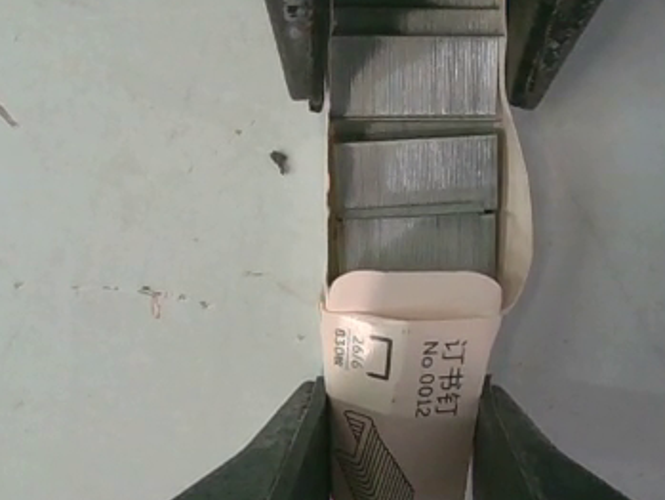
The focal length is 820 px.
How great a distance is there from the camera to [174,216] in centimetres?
14.4

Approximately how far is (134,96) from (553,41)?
0.068 m

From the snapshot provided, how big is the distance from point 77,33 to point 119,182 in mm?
24

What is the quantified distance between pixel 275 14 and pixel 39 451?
101mm

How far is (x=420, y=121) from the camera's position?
0.126 metres

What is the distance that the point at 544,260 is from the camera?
5.64 inches

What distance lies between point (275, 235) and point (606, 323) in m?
0.062

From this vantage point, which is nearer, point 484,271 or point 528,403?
point 484,271

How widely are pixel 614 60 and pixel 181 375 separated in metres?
0.094

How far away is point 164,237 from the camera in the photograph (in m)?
0.146

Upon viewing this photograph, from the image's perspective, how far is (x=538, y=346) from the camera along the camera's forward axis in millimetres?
149

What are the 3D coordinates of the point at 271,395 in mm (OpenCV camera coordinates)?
(-11, 27, 154)

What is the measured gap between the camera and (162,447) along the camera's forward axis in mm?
159

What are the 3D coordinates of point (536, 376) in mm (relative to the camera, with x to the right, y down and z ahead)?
(38, 24, 151)

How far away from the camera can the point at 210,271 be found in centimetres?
14.7

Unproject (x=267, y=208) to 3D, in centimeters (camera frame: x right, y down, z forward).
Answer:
(-1.1, -0.7, 14.3)

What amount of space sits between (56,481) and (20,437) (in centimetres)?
1.1

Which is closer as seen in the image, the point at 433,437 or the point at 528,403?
the point at 433,437

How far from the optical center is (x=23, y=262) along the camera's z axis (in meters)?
0.149

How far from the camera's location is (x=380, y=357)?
127 millimetres
